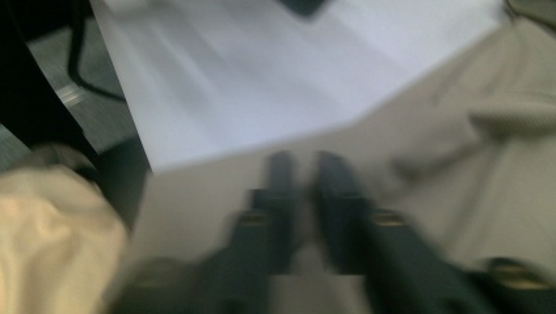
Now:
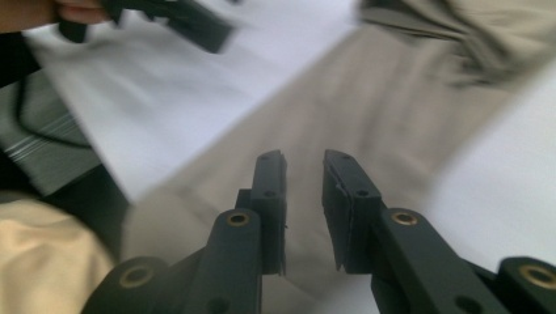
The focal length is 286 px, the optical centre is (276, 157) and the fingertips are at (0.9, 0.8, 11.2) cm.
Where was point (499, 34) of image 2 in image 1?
out of view
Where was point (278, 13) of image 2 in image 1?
out of view
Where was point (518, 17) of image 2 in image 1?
out of view
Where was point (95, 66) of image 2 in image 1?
[149, 29]
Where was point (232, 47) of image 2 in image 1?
[324, 18]
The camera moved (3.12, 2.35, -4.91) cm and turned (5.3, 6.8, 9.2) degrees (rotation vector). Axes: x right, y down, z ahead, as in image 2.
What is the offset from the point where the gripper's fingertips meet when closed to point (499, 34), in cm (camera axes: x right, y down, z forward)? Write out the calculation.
Match in image 1: out of view, so can't triangulate
Depth ≈ 18.5 cm
Right of the camera ≈ 14.6 cm
Down from the camera ≈ -8.1 cm
From the fingertips = (right, down, depth) − fingertips = (14.6, -8.1, 18.5) − (0.9, 0.8, 11.2) = (13.7, -8.9, 7.3) cm
Would closing now pinch that exact spot? no
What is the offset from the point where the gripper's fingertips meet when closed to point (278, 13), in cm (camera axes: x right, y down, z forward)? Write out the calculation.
Match in image 1: out of view, so can't triangulate
Depth ≈ 25.6 cm
Right of the camera = (x − centre x) × depth ÷ focal length = (278 − 276) × 25.6 ÷ 286 = 0.2 cm
Down from the camera = (y − centre y) × depth ÷ focal length = (13 − 157) × 25.6 ÷ 286 = -12.9 cm
From the fingertips = (right, down, depth) − fingertips = (0.2, -12.9, 25.6) − (0.9, 0.8, 11.2) = (-0.7, -13.7, 14.4) cm
Would closing now pinch that exact spot? no
